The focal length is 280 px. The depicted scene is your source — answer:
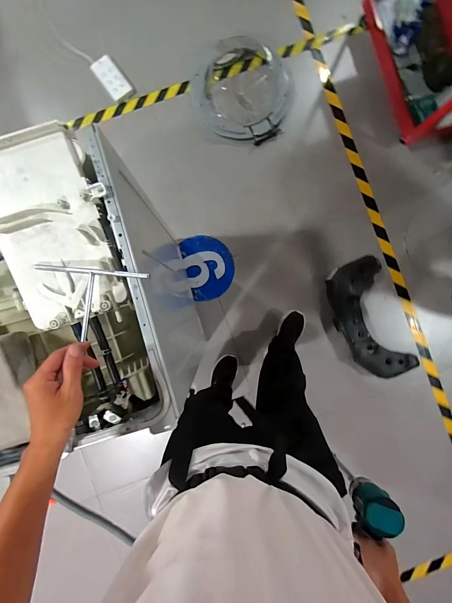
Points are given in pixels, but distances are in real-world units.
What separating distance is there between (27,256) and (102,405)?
278 mm

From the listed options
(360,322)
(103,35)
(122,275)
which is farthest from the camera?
(103,35)

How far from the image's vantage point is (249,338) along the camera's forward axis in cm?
124.2

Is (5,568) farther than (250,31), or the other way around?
(250,31)

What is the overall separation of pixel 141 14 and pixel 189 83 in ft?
1.59

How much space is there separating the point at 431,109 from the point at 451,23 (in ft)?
0.81

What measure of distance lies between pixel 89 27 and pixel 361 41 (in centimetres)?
121.1

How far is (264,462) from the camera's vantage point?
425 millimetres

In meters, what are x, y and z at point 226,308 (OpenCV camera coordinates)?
(0.001, 0.031, 1.245)

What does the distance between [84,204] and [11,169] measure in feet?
0.37

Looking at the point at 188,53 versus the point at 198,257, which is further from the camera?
the point at 188,53

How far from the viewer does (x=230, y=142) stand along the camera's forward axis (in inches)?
48.11

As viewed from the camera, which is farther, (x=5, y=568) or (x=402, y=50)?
(x=402, y=50)

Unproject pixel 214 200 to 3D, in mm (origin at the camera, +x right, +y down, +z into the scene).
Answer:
(-51, -453, 1254)

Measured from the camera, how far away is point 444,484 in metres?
1.23

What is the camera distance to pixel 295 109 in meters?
1.24

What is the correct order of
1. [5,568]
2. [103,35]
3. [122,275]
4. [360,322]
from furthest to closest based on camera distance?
[103,35] → [360,322] → [122,275] → [5,568]

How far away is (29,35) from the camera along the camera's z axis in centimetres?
117.8

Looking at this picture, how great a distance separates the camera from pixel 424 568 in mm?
1206

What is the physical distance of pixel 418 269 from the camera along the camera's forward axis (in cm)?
119.4

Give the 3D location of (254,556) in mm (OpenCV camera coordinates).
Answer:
(24, 214, 236)

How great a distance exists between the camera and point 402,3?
1114 millimetres

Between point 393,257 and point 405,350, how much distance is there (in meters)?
0.41
